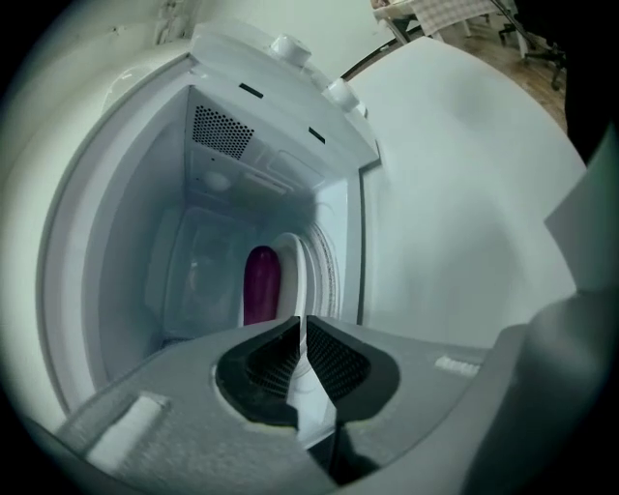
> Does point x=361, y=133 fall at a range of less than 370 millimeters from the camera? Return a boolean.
True
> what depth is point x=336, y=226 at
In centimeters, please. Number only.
16.3
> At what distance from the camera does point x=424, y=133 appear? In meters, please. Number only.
0.140
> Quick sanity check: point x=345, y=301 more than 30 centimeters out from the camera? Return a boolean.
False
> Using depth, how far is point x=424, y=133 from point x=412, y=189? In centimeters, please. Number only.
9.4
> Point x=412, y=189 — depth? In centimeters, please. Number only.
14.7
